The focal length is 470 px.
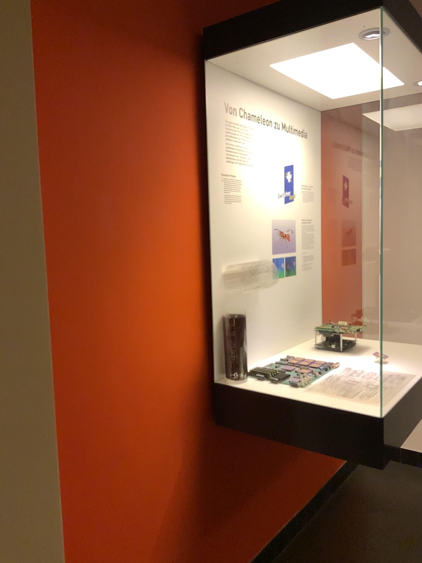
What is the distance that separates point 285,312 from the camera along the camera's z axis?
1969 mm

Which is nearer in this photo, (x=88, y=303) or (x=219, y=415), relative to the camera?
(x=88, y=303)

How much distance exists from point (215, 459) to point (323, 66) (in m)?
1.44

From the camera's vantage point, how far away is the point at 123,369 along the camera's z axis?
52.4 inches

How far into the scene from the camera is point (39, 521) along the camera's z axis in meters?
1.00

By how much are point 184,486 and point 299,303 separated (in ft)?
2.85

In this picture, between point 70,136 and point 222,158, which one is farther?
point 222,158

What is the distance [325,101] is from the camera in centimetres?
190

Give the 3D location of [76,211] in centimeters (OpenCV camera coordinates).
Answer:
(-34, -16, 119)

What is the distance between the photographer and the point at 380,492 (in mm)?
2510

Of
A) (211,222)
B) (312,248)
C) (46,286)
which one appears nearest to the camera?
(46,286)

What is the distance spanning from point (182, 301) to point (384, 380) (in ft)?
2.36

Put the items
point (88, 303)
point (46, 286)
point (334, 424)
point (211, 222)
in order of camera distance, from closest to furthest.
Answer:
point (46, 286), point (88, 303), point (334, 424), point (211, 222)

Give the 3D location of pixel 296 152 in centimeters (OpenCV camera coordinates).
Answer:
(35, -50, 191)

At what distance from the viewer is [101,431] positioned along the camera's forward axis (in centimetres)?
127

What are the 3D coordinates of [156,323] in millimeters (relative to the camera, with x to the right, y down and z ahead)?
(-166, 147, 1446)

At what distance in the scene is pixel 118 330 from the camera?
132 centimetres

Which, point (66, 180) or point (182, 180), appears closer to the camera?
point (66, 180)

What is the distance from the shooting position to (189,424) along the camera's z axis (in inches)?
62.4

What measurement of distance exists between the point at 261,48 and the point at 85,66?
0.55 metres

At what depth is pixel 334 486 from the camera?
2549 mm

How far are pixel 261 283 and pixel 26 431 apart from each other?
3.51ft

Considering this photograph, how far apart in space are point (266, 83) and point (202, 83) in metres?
0.37
